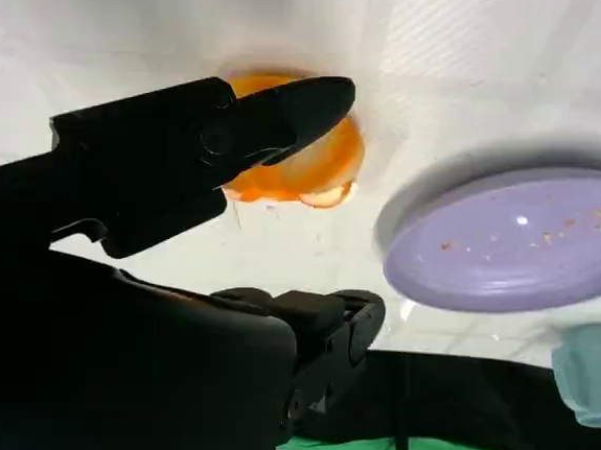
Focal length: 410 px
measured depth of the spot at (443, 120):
23.0 cm
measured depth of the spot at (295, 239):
34.6 cm
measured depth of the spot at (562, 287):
34.7 cm
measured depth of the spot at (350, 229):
32.6 cm
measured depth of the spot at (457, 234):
31.5 cm
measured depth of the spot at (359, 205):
29.9 cm
